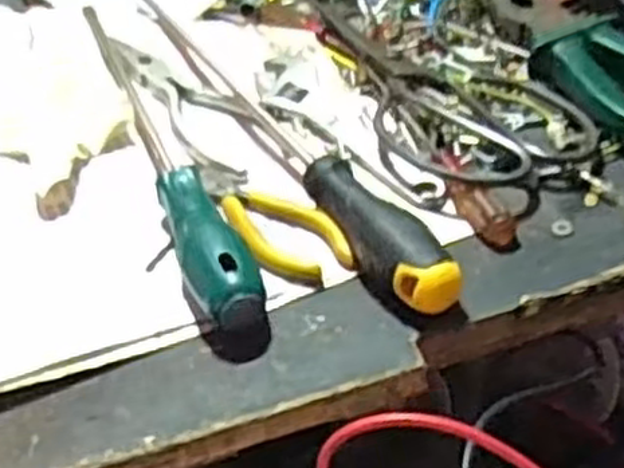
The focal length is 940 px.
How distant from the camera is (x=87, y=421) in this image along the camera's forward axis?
1.146ft

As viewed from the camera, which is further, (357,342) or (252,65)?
(252,65)

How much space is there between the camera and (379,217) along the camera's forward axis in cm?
39.8

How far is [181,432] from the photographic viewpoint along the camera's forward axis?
0.35 m

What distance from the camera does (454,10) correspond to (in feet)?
1.85

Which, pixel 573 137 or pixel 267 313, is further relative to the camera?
pixel 573 137

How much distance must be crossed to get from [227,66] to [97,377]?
22.1 centimetres

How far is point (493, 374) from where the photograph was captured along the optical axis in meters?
0.54

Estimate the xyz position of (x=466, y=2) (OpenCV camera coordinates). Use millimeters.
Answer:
(89, -134, 565)

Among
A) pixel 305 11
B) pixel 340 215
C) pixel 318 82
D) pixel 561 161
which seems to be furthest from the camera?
pixel 305 11

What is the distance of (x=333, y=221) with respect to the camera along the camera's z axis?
0.42 metres

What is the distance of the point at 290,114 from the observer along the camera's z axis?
1.627ft

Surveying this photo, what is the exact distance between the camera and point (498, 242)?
41.4cm

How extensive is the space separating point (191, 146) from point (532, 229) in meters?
0.17

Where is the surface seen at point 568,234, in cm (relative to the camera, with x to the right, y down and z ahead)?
(11.2, 0.0, 41.9)

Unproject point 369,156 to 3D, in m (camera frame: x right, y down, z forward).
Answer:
(0.028, -0.037, 0.460)

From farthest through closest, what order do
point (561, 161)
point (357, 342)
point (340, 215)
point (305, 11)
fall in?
point (305, 11), point (561, 161), point (340, 215), point (357, 342)

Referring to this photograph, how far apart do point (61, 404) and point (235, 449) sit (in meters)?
0.07

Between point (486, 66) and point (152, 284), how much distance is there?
0.23 metres

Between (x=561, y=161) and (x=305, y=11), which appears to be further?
(x=305, y=11)

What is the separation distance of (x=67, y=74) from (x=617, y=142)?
289 millimetres

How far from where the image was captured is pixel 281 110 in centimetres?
49.7

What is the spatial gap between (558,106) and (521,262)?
110 mm
